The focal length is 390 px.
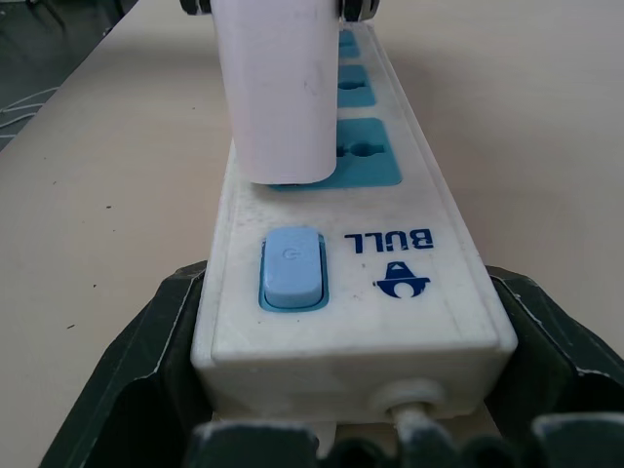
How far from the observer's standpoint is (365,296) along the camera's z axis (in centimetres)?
6.9

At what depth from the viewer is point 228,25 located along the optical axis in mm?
67

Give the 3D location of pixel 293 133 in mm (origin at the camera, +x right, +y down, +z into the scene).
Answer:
(-3, -21, 80)

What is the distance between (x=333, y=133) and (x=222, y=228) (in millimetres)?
32

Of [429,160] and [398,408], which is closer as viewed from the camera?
[398,408]

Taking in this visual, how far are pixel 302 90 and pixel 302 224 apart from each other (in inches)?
1.07

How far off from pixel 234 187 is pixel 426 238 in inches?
1.79

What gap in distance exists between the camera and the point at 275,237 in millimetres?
76

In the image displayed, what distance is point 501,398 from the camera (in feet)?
0.234

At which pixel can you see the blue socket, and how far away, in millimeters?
(366,156), 106 millimeters

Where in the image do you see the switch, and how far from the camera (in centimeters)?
[290, 267], 7.1 centimeters

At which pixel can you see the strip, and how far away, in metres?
(389, 284), 0.071 metres

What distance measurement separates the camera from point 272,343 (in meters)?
0.064

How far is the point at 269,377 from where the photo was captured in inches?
2.60

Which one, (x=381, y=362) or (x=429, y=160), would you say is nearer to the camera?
(x=381, y=362)

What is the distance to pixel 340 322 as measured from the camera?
0.066 m

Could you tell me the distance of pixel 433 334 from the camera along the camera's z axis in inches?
2.51

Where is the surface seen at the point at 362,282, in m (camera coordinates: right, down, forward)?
(0.010, 0.009, 0.072)

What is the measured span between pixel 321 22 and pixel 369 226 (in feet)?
0.131
